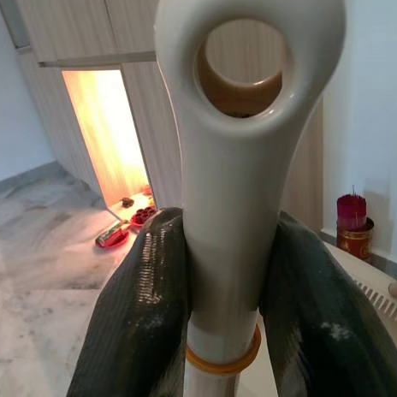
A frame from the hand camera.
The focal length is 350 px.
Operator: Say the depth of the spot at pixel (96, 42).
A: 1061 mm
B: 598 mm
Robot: A
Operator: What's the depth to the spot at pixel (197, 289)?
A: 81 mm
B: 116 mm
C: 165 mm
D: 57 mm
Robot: A
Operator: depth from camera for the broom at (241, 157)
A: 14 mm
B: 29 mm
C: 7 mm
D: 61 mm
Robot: D
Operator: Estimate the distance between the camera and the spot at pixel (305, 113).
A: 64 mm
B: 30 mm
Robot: A
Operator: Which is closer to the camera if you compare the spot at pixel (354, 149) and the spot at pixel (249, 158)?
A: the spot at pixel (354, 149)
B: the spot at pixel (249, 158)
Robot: B
